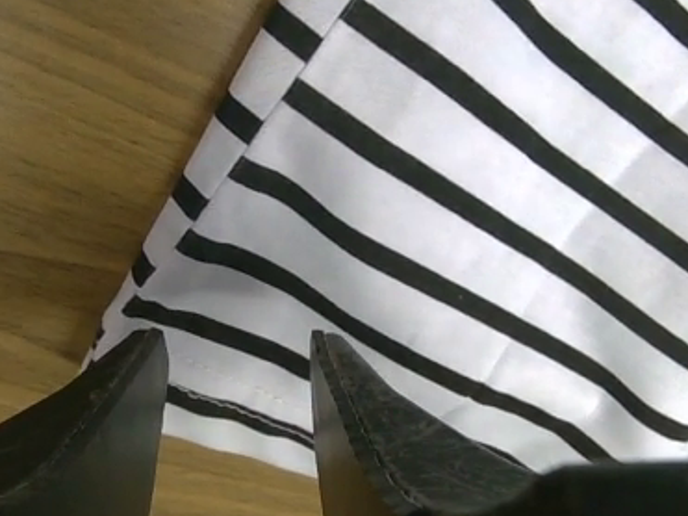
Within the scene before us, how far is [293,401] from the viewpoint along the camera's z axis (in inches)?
7.02

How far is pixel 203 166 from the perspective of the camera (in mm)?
141

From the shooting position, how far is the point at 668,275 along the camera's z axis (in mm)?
181

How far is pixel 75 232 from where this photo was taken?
5.70 inches

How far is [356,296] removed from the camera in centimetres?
16.5

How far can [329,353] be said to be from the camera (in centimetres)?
12.7

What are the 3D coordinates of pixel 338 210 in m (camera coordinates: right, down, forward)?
(-0.001, -0.010, 0.154)

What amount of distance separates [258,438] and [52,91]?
0.318ft

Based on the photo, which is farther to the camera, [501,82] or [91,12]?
[501,82]

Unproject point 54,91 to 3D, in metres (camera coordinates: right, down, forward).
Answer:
(-0.054, -0.031, 0.130)

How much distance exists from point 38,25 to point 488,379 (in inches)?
5.11

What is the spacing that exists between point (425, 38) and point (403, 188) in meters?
0.031

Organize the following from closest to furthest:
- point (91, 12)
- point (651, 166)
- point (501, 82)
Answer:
1. point (91, 12)
2. point (501, 82)
3. point (651, 166)

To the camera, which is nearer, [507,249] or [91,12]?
[91,12]

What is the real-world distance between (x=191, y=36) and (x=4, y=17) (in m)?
0.033

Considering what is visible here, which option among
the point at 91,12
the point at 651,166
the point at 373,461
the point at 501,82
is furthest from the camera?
the point at 651,166

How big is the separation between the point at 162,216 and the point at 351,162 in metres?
0.040

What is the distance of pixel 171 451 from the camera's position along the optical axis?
0.181 meters

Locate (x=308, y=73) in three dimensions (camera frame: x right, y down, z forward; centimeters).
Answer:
(-0.7, -3.5, 13.7)

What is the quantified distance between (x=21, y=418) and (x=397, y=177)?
8.9cm

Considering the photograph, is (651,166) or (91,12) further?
(651,166)

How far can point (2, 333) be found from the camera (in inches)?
5.91

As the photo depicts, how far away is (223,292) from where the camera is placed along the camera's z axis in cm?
15.5
